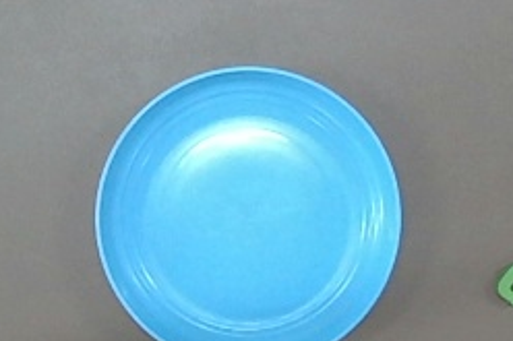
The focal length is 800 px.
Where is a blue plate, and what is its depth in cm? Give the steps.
Position in the image: (251, 195)
Edge pixels: (141, 325), (355, 112)
Size in pixels = sqrt((355 - 141)**2 + (325 - 112)**2) = 302 px
Real size ~ 19.6 cm
Depth = focal length * real size / size in pixels = 800 * 19.6 / 302 = 51.9 cm
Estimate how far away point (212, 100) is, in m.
0.520
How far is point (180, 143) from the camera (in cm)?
52.6
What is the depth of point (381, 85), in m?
0.537
